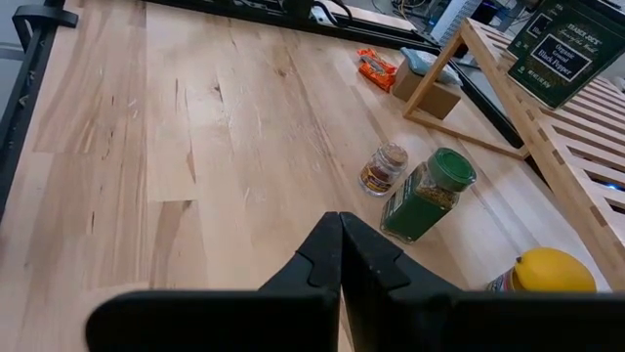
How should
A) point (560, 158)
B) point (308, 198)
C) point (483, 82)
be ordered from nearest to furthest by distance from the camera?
point (560, 158), point (308, 198), point (483, 82)

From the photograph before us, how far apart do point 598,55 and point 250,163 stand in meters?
0.33

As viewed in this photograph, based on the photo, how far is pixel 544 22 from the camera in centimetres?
28.8

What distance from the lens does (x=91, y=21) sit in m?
0.42

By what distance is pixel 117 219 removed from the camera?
0.867ft

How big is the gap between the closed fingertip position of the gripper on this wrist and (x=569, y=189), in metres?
0.20

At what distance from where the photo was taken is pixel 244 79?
1.480ft

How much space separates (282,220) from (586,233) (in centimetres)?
23.7

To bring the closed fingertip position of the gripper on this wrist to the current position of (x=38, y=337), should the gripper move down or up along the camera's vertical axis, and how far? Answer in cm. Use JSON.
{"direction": "down", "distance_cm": 8.5}

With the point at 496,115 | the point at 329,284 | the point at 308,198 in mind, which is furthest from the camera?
the point at 496,115

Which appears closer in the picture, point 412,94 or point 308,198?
point 308,198

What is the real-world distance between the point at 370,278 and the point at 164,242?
0.24 meters

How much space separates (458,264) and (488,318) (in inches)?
14.61

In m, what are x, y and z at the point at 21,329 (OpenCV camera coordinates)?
(-0.183, 0.098, 0.201)

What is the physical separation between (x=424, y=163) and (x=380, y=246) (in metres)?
0.26

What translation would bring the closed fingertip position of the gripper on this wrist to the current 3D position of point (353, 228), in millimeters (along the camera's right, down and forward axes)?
(1, -4, -20)

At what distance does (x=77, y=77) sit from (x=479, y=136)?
0.60m

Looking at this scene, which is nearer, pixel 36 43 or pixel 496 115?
pixel 36 43

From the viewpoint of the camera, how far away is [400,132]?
50.2 centimetres

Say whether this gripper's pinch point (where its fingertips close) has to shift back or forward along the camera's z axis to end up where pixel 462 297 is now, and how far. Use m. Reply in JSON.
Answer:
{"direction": "back", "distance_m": 0.073}

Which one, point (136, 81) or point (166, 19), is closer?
point (136, 81)

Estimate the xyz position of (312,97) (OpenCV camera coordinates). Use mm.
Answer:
(4, -119, 481)

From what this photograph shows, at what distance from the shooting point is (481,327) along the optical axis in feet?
0.11

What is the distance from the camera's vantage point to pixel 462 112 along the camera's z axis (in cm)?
62.4

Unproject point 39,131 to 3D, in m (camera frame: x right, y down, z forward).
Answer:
(-0.251, -0.041, 0.292)

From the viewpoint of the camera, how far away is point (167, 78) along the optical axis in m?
0.40

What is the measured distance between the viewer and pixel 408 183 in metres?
0.33
